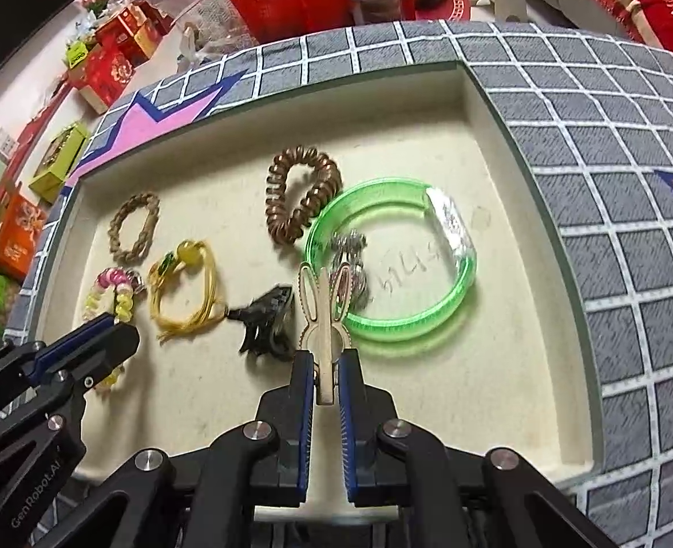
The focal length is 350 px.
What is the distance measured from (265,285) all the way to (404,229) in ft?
0.238

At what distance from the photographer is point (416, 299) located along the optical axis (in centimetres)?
14.9

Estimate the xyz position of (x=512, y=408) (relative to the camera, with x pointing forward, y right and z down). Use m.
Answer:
(0.121, 0.071, 0.054)

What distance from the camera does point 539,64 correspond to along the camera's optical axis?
0.203 metres

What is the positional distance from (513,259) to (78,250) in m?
0.285

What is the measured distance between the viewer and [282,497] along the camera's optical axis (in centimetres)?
6.5

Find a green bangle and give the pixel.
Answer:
[390, 261]

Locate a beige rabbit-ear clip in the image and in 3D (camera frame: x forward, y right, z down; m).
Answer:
(324, 318), at (0.138, -0.005, 0.017)

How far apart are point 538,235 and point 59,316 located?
0.939ft

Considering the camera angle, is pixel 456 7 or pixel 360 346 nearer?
pixel 360 346

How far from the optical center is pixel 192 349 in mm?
164

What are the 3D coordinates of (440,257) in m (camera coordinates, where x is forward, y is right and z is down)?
(0.155, 0.047, -0.008)

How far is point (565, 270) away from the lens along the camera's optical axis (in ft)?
0.357

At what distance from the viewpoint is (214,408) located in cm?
14.8

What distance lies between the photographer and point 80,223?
8.63 inches

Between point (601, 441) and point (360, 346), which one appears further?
point (360, 346)

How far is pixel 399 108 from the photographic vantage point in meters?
0.189

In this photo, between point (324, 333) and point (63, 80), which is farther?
point (63, 80)

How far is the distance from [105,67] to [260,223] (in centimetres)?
222.4

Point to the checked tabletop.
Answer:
(647, 157)
